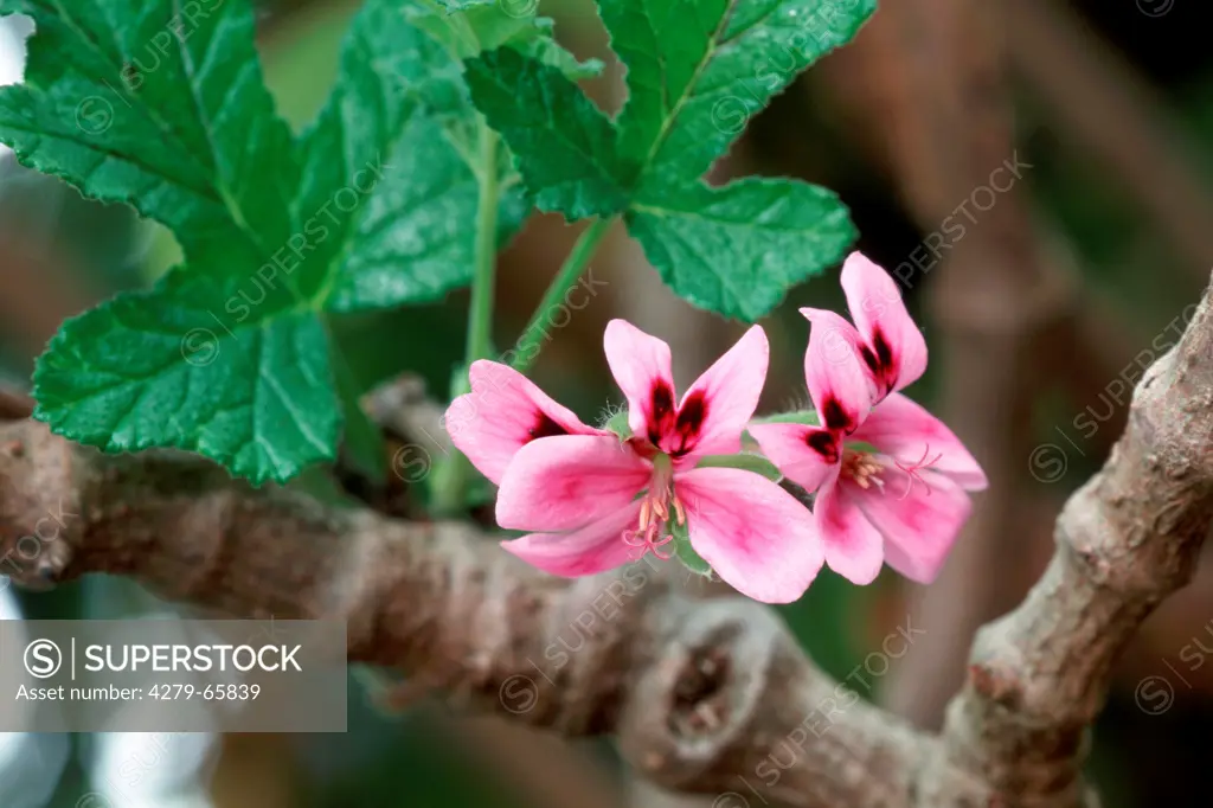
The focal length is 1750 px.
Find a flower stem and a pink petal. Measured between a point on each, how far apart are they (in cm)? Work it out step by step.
Flower stem: at (474, 318), depth ≈ 20.1 cm
Pink petal: at (505, 417), depth ≈ 15.3 cm
Offset in the image plane ≈ 1.3 cm
Depth offset = 20.1 - 15.3 = 4.8 cm
Distance = √(offset in the image plane² + depth offset²) = √(1.3² + 4.8²) = 5.0 cm
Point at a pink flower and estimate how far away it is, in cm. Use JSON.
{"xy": [662, 481], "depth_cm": 15.8}
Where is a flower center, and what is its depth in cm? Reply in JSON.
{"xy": [656, 513], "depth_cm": 15.7}
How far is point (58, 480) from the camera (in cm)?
18.8
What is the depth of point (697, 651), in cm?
21.7
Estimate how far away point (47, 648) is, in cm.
22.1
